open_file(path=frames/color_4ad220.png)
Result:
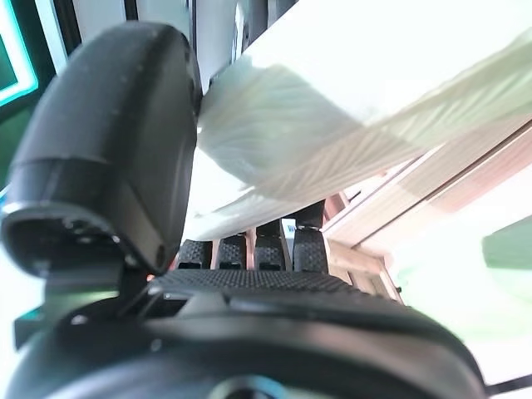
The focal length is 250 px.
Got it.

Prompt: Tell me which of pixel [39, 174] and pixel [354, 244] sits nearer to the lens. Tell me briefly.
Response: Pixel [39, 174] is in front.

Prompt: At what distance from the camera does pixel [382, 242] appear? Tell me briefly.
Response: The camera is 436 millimetres from pixel [382, 242].

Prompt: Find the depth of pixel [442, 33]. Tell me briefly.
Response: 67 millimetres.

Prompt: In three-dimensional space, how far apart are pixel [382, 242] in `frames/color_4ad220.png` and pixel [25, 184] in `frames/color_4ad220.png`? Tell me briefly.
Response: Best guess: 486 millimetres.

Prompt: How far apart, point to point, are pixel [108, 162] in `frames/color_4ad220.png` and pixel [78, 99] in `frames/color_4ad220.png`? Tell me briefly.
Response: approx 19 millimetres

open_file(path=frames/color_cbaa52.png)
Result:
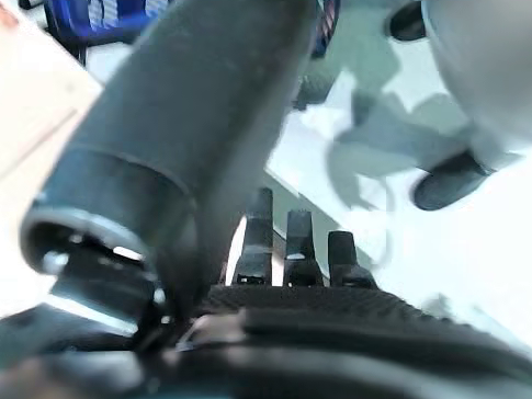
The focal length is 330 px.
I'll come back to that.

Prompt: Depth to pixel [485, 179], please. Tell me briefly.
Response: Looks like 556 millimetres.

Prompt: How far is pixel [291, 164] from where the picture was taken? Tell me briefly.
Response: Roughly 723 millimetres.

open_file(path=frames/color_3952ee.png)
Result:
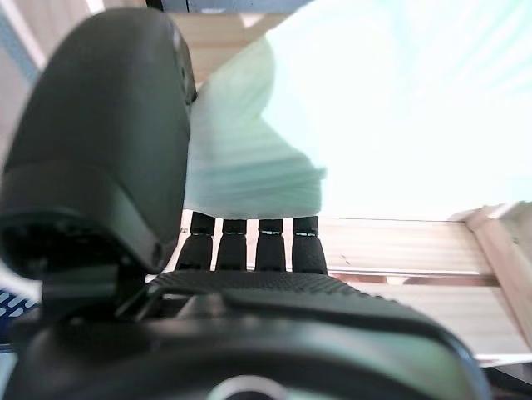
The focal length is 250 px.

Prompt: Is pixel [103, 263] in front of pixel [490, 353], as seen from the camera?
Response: Yep

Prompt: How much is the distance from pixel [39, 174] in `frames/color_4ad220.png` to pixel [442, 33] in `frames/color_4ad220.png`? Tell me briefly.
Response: Looks like 103 millimetres.

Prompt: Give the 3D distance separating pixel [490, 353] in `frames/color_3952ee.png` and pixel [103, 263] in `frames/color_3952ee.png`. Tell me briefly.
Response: Around 340 millimetres.

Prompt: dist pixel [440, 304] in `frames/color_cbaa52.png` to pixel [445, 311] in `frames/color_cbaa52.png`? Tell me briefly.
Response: approx 13 millimetres

